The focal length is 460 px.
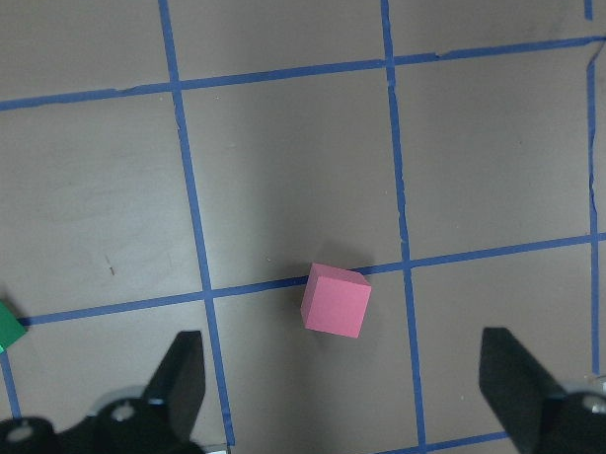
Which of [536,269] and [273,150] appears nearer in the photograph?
[273,150]

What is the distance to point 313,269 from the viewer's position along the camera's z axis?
520 millimetres

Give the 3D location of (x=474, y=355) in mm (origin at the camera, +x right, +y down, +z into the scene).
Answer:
(215, 161, 577)

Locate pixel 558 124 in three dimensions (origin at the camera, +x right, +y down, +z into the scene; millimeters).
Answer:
(303, -121, 544)

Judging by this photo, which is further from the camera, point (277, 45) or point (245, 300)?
point (245, 300)

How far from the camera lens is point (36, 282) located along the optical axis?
51.2 cm

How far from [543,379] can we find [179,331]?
1.566 feet

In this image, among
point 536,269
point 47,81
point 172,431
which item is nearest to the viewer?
point 172,431

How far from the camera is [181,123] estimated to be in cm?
50.2

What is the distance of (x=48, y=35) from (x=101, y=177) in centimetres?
15.3

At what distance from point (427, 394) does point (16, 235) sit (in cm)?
51.5

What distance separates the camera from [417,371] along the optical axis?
57.2 cm

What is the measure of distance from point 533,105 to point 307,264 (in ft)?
1.06

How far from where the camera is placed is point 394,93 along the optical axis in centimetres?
51.9

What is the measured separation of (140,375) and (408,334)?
0.32 metres

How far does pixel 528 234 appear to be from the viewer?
56.0cm

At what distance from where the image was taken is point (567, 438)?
0.279ft

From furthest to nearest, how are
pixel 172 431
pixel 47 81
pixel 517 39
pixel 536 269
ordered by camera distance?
pixel 536 269 > pixel 517 39 > pixel 47 81 > pixel 172 431

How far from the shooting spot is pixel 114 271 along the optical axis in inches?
20.42

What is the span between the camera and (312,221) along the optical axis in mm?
531

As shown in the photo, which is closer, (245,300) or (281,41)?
(281,41)

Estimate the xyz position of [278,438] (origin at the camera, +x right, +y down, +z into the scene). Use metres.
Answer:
(-0.030, 0.260, 0.568)

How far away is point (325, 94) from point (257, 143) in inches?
3.67
